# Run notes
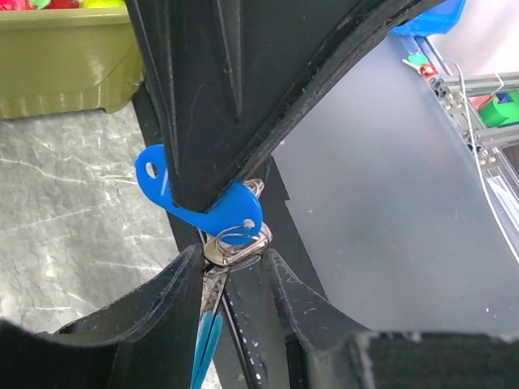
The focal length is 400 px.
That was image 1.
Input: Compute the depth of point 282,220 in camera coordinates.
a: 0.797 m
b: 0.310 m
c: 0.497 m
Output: c: 0.497 m
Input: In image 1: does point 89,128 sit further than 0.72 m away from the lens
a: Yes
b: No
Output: b: No
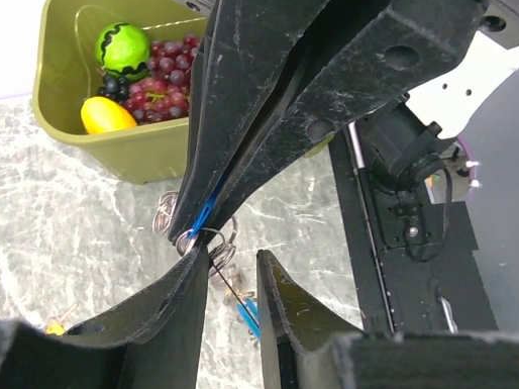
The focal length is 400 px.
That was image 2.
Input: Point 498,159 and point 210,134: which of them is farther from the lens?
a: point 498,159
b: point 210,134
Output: a: point 498,159
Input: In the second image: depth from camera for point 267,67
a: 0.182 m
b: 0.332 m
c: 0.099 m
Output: c: 0.099 m
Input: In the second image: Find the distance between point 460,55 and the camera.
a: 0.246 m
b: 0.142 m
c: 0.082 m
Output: c: 0.082 m
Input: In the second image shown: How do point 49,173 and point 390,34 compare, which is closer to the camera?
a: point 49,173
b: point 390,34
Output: b: point 390,34
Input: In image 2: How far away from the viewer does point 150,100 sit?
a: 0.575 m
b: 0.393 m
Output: a: 0.575 m
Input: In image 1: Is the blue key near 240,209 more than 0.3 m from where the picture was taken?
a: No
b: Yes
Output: a: No
